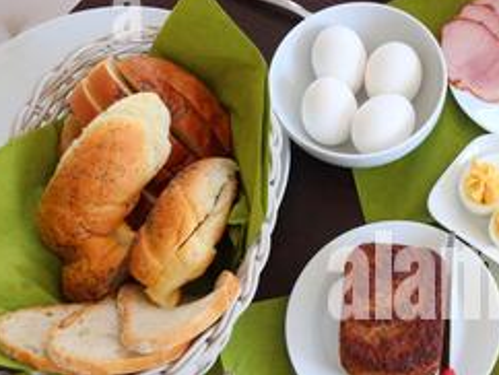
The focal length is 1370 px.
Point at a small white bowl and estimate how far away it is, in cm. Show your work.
Location: (372, 36)
Edges: (271, 89), (444, 64)
Apparent size = sqrt((444 - 271)**2 + (89 - 64)**2) = 175 px
Actual size ~ 16.0 cm
Depth = focal length * actual size / apparent size = 1370 * 16.0 / 175 = 125.3 cm
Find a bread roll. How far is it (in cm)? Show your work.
Location: (102, 192)
Edges: (64, 295), (141, 93)
Apparent size = sqrt((141 - 64)**2 + (295 - 93)**2) = 216 px
Actual size ~ 17.0 cm
Depth = focal length * actual size / apparent size = 1370 * 17.0 / 216 = 107.8 cm
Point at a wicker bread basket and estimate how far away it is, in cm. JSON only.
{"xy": [248, 268], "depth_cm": 107.7}
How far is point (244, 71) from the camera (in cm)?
112.5
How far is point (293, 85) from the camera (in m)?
1.250
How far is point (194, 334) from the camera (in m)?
1.052
